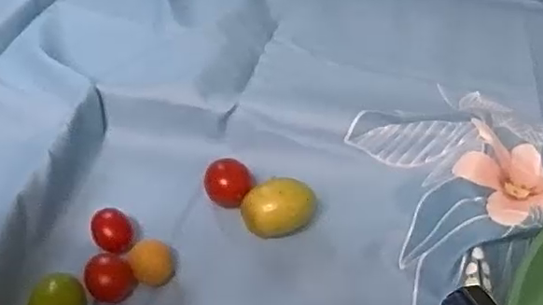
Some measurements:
From the camera's angle, does the small yellow-orange fruit at pixel (150, 260) head right if it's pushed at the yellow-green fruit at pixel (279, 206)? yes
If crop_x is updated from the yellow-green fruit at pixel (279, 206)'s center x to the small yellow-orange fruit at pixel (150, 260)'s center x, does the crop move toward the left or right? left
Measuring distance in pixels from the image's bottom edge, which of the small yellow-orange fruit at pixel (150, 260) or the yellow-green fruit at pixel (279, 206) is closer? the small yellow-orange fruit
